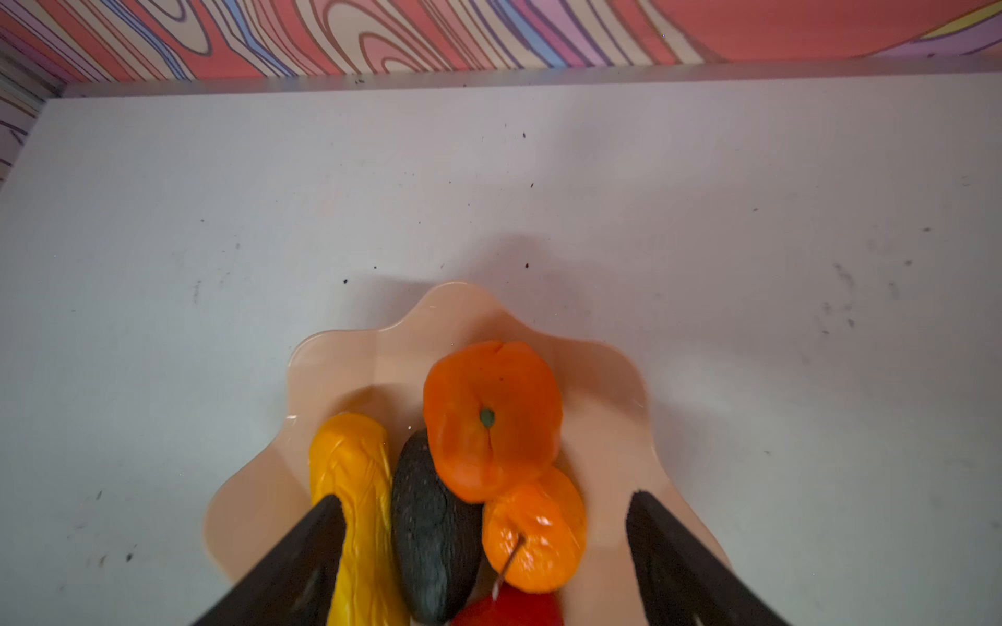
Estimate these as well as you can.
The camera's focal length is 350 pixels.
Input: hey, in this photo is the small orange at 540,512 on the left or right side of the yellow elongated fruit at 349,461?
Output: right
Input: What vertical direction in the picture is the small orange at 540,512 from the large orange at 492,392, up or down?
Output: down
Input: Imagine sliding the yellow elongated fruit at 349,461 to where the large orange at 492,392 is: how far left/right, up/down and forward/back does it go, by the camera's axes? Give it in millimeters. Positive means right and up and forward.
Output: [+75, +41, -31]
